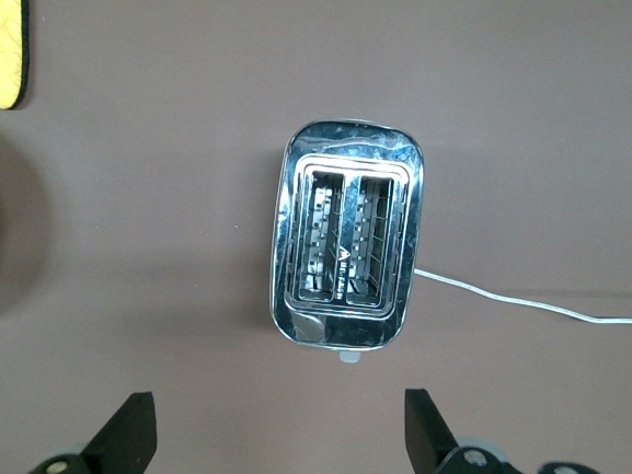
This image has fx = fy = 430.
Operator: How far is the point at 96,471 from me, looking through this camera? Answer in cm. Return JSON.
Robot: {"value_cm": 11.0}
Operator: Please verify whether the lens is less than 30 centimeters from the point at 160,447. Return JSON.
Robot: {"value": false}
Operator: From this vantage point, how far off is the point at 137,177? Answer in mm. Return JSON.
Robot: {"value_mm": 627}
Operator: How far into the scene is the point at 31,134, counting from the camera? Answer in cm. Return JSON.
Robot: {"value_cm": 61.9}
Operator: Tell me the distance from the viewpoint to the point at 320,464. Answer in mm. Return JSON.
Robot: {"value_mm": 671}
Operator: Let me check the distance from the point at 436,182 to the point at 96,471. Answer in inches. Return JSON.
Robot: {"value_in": 23.4}
